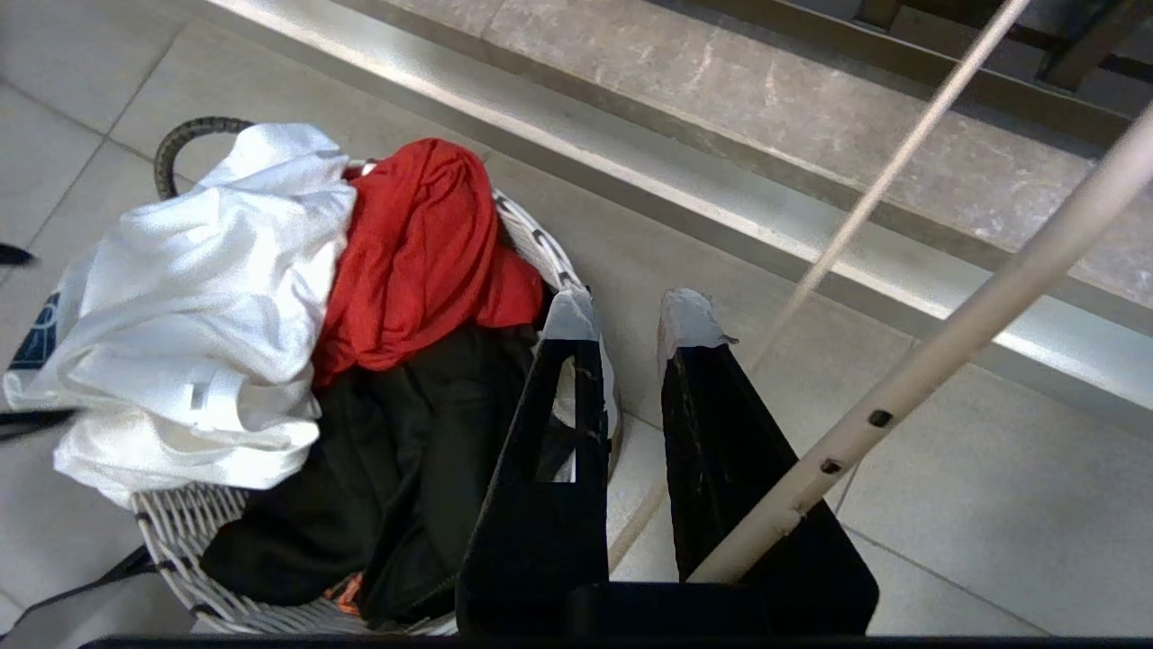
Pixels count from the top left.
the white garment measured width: 6.1 inches
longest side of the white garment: 12.1 inches
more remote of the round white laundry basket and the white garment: the round white laundry basket
